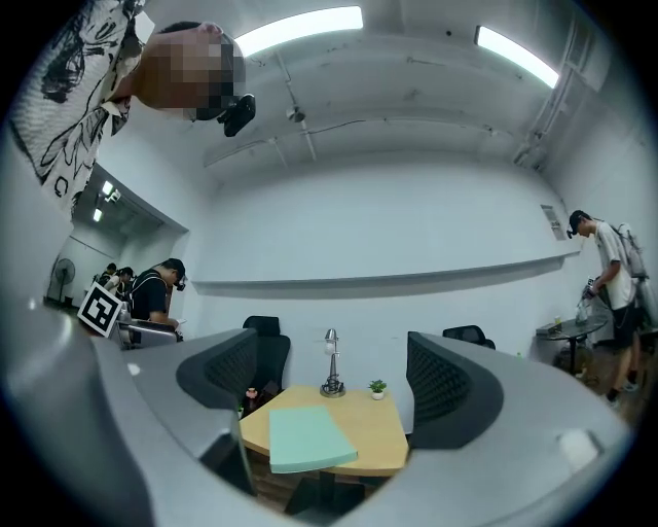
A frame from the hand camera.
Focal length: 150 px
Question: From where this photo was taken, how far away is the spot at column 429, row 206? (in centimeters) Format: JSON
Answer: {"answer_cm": 130.5}

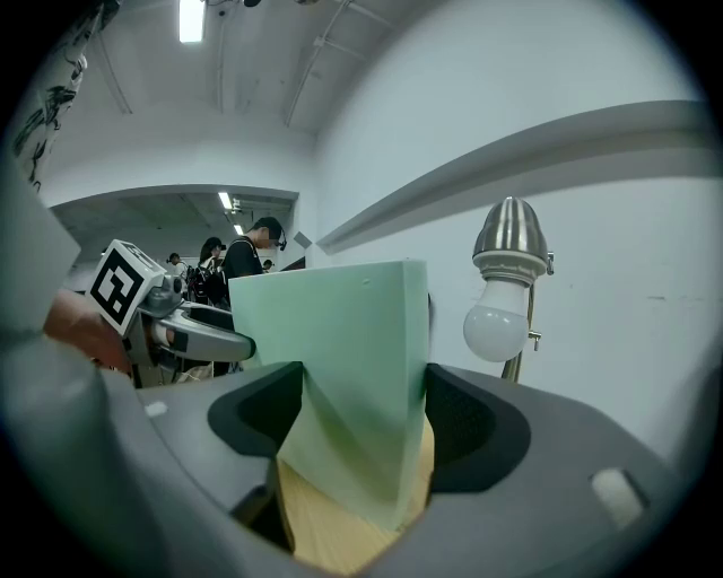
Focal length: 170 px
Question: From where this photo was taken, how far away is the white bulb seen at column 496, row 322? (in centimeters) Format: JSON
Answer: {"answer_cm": 9.2}

